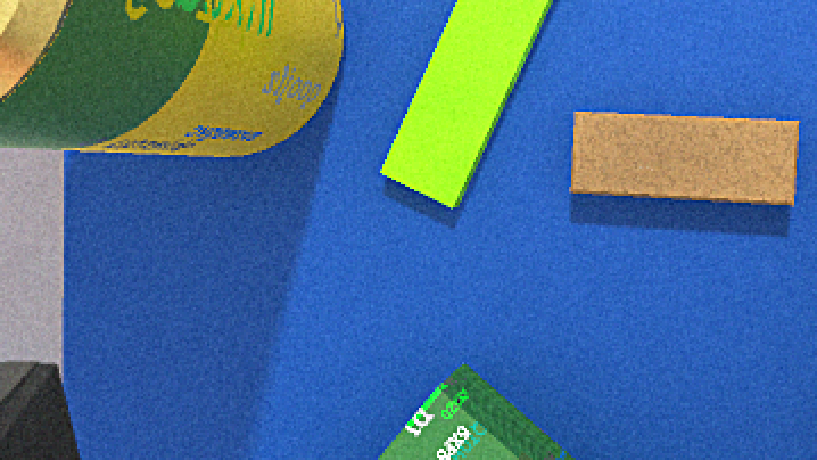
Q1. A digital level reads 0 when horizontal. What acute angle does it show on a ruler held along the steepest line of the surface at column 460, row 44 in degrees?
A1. 0

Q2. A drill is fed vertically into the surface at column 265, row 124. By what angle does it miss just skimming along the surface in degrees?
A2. 0

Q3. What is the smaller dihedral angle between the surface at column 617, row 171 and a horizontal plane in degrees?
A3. 0

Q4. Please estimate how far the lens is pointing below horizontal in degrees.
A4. 74

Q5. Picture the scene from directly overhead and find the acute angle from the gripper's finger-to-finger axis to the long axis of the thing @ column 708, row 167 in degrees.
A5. 4

